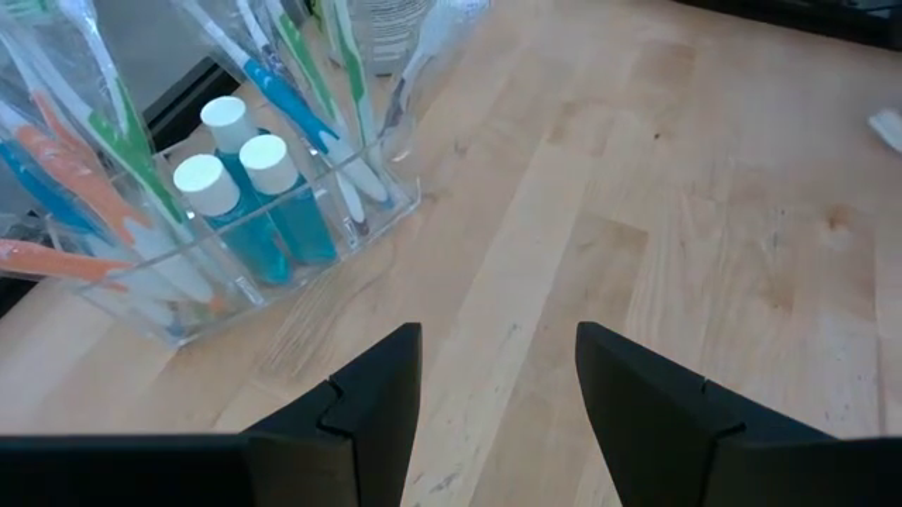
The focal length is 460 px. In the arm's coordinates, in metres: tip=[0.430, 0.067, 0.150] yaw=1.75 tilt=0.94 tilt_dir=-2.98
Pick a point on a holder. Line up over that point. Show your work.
Holder: at (282, 268)
Where the gripper would land: (469, 457)
Error right in the image ~ -0.109 m
Error up in the image ~ 0.099 m
Image right, in the arm's axes = (cos(yaw), sin(yaw)) = (cos(1.75), sin(1.75)) = (-0.178, 0.984)
Image up, in the arm's axes = (-sin(yaw), cos(yaw)) = (-0.984, -0.178)
Move = error right * image right + error up * image up = -0.109 * (-0.178, 0.984) + 0.099 * (-0.984, -0.178) = (-0.078, -0.125) m
Goal = tip + move = (0.430, 0.067) + (-0.078, -0.125) = (0.352, -0.058) m
Length of the move = sqrt((-0.078)**2 + (-0.125)**2) = 0.147 m
Lined up to begin with (within 0.02 m)? 0.147 >= 0.02, so no
